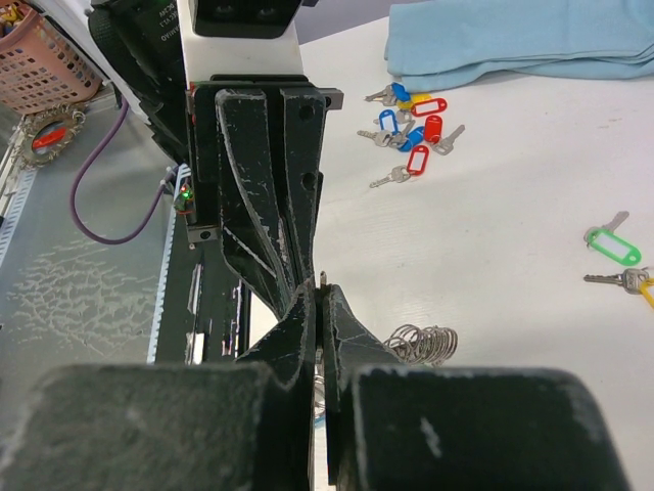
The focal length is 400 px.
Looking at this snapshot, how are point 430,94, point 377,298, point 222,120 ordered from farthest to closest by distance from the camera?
point 430,94 > point 377,298 > point 222,120

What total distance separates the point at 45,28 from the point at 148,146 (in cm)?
30.1

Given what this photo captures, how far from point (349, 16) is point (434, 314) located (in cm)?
55.9

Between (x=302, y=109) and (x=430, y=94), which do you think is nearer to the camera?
(x=302, y=109)

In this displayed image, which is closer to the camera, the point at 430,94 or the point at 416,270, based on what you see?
the point at 416,270

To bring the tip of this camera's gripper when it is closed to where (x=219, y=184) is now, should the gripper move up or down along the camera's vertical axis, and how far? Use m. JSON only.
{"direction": "up", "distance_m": 0.049}

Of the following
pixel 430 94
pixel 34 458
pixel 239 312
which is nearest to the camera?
pixel 34 458

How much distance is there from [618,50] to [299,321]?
56.6cm

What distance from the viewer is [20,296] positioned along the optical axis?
62.3cm

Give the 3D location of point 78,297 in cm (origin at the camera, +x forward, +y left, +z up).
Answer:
(58.4, 36.7, -7.4)

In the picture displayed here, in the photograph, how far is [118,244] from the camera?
2.003 feet

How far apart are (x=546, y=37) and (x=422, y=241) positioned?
312mm

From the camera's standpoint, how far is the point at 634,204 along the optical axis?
0.41 meters

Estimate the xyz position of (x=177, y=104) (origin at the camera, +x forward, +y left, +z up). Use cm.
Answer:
(29.2, 11.0, 10.4)

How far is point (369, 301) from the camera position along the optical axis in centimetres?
44.9

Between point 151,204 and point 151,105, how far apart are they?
0.37 metres

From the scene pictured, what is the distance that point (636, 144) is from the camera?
1.432 feet

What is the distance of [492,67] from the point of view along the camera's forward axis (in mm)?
522

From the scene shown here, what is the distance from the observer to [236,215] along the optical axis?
0.700 ft

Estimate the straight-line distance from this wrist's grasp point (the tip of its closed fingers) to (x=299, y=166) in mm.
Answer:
71

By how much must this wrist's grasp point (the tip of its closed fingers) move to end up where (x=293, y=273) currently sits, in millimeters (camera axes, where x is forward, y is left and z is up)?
(42, 14, 4)

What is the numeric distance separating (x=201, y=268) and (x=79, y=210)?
308 mm

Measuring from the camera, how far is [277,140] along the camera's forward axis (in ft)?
0.63

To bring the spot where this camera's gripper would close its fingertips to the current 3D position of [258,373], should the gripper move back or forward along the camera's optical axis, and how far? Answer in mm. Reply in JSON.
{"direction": "back", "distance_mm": 115}

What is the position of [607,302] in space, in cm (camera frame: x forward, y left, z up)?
(37.6, -26.7, -5.3)

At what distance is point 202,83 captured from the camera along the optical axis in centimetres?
17.7

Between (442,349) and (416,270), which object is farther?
(416,270)
